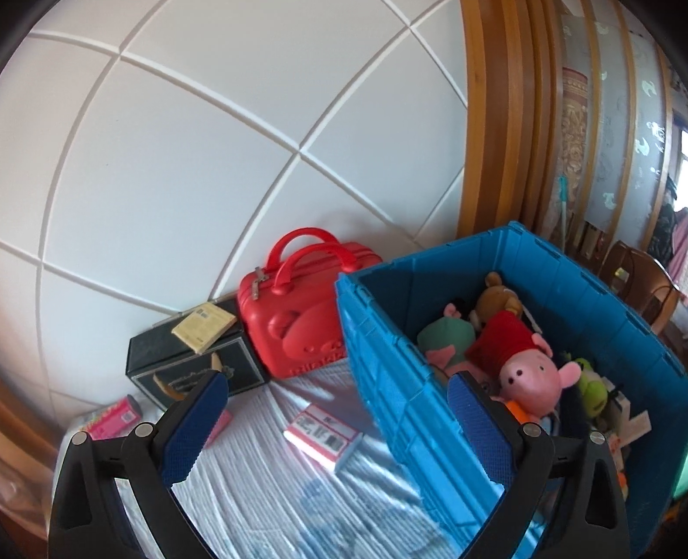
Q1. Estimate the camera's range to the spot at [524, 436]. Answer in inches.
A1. Approximately 2.3 inches.

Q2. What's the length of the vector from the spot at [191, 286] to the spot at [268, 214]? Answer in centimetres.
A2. Approximately 22.6 centimetres.

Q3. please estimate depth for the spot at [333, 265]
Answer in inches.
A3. Approximately 20.2 inches.

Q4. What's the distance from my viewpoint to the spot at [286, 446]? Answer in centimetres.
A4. Approximately 45.3 centimetres.

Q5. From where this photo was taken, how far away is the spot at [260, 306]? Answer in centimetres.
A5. Approximately 45.0 centimetres.

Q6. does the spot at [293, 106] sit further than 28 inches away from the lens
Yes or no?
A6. No.

